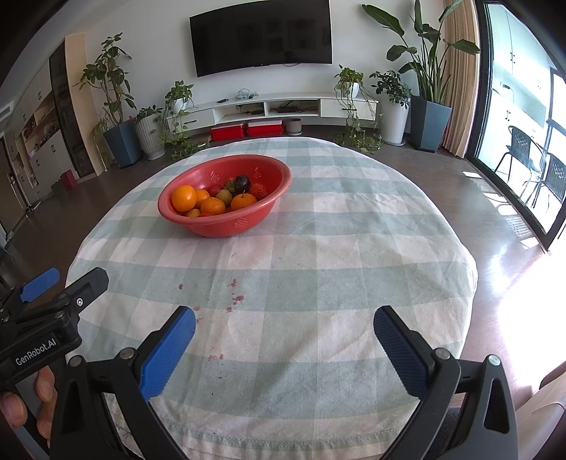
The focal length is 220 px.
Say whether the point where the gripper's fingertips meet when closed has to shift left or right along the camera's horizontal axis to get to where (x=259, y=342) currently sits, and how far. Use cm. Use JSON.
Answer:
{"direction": "left", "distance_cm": 2.4}

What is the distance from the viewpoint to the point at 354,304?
20.9 centimetres

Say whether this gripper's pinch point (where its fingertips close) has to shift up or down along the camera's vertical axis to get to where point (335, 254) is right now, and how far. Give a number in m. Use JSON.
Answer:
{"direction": "up", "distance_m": 0.026}

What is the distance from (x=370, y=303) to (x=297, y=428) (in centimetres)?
14.1

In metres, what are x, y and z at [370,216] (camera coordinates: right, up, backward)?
(0.130, 0.044, -0.305)

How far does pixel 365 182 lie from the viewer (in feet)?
1.23

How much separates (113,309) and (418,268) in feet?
1.29

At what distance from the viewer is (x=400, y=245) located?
258 millimetres

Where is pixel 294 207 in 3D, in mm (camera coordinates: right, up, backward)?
(16, 58, -326)

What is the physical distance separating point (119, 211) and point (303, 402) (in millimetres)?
483

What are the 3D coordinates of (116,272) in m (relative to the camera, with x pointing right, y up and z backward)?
(-0.251, -0.040, -0.253)

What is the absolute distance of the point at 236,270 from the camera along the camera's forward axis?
251 millimetres

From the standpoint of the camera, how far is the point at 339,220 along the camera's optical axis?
11.85 inches

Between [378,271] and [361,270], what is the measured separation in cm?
2.2

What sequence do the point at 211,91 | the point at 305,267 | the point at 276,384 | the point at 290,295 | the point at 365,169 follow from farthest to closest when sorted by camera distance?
the point at 211,91 → the point at 365,169 → the point at 305,267 → the point at 290,295 → the point at 276,384

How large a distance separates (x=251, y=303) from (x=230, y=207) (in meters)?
0.17

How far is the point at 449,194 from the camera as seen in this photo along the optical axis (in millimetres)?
1215

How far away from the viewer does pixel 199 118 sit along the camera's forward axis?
1693mm

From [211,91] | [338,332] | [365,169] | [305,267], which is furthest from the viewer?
[211,91]

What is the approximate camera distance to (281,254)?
0.864ft

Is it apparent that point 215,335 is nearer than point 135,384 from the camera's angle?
No

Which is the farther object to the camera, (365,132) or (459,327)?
(365,132)

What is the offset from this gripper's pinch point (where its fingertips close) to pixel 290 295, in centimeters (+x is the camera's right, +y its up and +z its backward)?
(0.6, -1.6, -9.4)

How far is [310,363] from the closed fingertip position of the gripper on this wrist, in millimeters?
81

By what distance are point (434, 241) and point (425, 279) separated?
0.07 meters

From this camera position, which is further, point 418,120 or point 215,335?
point 418,120

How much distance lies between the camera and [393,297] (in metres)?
0.21
